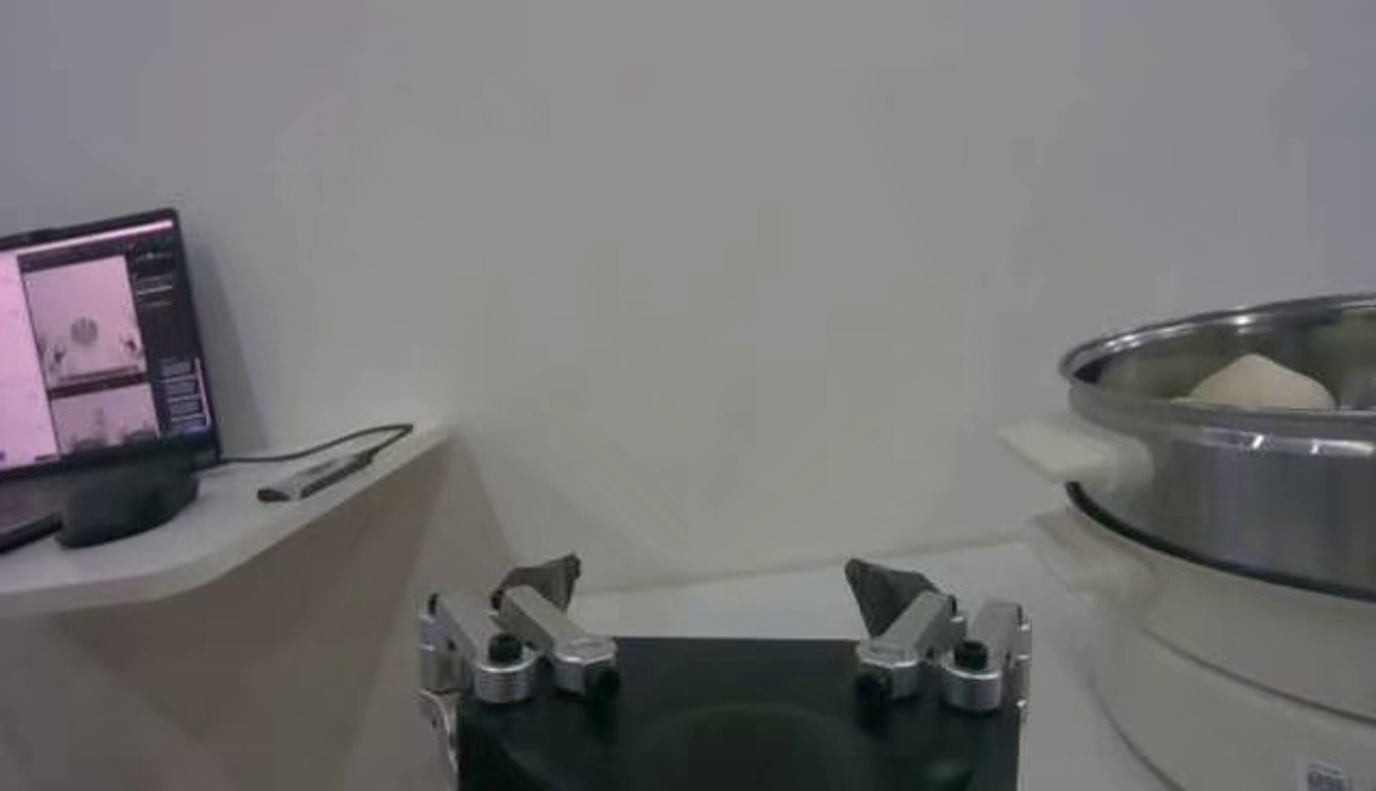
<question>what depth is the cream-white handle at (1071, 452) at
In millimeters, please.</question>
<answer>357 millimeters</answer>
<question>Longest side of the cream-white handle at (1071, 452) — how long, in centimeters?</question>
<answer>7.8 centimeters</answer>
